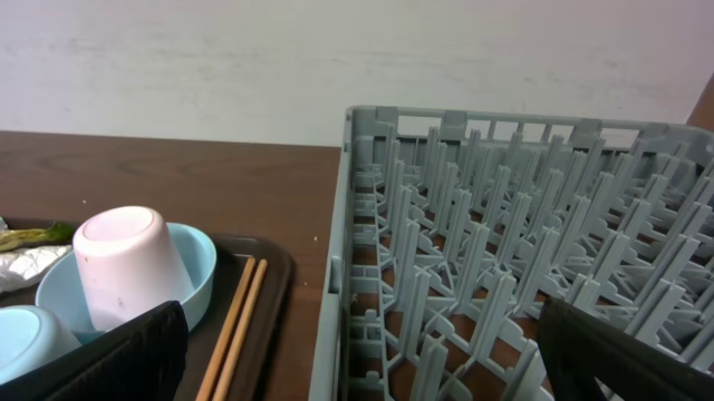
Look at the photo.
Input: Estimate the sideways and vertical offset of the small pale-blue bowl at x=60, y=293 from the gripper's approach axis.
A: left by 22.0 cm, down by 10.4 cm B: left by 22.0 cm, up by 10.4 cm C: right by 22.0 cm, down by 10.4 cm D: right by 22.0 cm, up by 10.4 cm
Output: A
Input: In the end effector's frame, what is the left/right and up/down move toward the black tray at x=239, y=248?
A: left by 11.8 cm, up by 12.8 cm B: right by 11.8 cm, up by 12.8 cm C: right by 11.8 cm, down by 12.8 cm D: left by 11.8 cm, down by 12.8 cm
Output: D
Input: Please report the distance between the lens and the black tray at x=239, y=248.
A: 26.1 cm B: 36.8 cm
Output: B
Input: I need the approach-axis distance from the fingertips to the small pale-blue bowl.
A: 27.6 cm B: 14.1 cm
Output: B
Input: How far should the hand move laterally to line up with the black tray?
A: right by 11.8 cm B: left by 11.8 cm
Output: B
